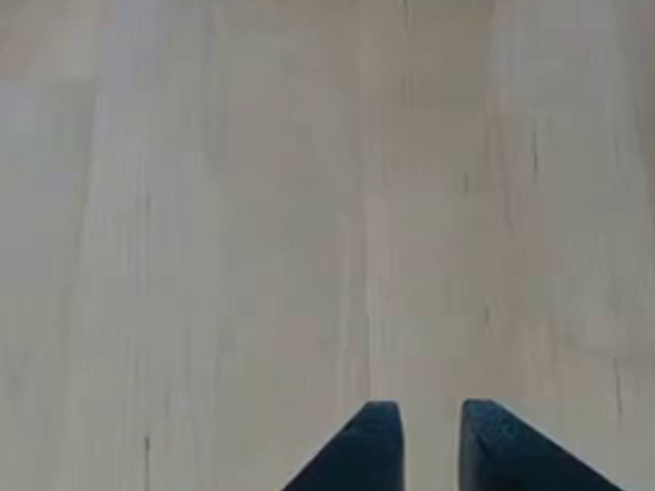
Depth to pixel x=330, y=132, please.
about 29.1cm
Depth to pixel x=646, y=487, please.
about 23.6cm
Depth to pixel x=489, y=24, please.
about 30.9cm
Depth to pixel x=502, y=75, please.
about 29.9cm
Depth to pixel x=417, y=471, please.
about 24.0cm
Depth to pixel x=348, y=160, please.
about 28.6cm
